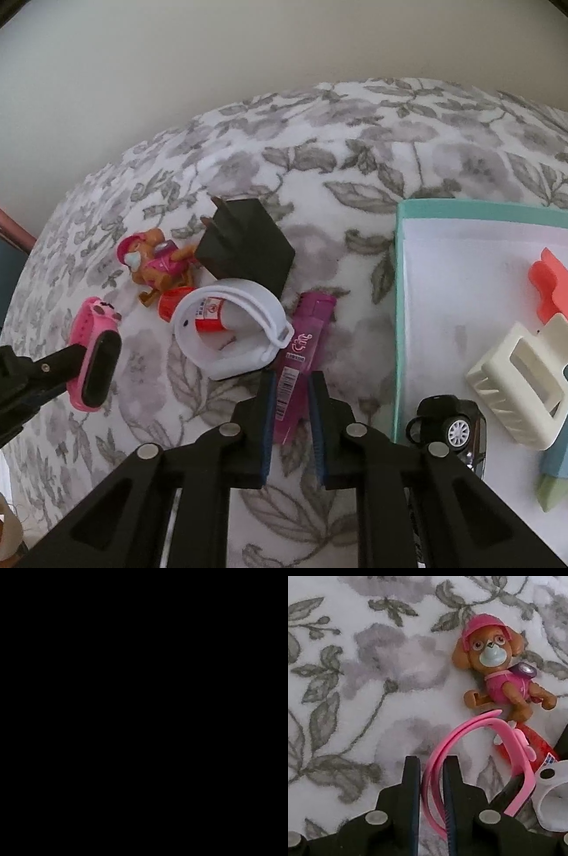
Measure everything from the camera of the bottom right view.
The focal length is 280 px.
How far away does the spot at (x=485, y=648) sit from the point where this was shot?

16.6 cm

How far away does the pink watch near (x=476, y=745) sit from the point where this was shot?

18.2 cm

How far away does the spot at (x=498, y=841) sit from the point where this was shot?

7.0 cm

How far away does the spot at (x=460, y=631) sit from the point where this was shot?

19.9 cm

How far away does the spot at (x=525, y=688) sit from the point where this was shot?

17.7 cm

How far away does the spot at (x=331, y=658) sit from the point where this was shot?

17.0 cm

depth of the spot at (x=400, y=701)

17.6 cm

